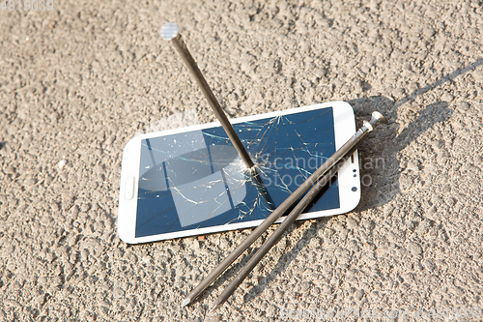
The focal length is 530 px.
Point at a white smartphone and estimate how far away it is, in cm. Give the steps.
Pixel: (220, 177)
Edge pixels: (120, 200), (355, 152)
Size in the image = √((355 - 120)² + (200 - 152)²) = 240 px
Actual size ≈ 15.5 cm
Depth = focal length · actual size / size in the image = 530 · 15.5 / 240 = 34.2 cm
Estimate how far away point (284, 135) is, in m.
0.346
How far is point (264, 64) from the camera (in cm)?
38.2
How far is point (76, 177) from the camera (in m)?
0.377
